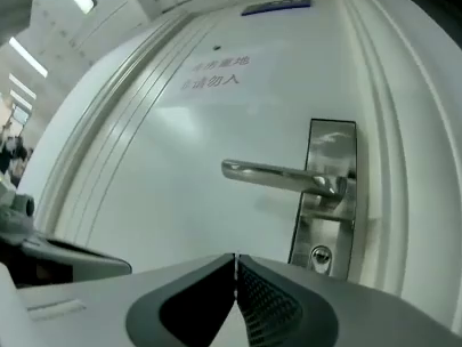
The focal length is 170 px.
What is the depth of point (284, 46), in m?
0.39
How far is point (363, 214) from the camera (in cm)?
17.9
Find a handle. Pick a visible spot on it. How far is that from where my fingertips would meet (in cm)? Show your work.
Where the fingertips would meet: at (233, 250), depth ≈ 10.7 cm
Handle: at (304, 182), depth ≈ 16.1 cm
Forward = object depth - fingertip depth = 16.1 - 10.7 = 5.4 cm
Right of the fingertips ≈ 6.5 cm
Down from the fingertips ≈ -4.1 cm
Straight-line distance = sqrt(forward^2 + right^2 + down^2) = sqrt(5.4^2 + 6.5^2 + (-4.1)^2) = 9.4 cm
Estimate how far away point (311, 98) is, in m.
0.28
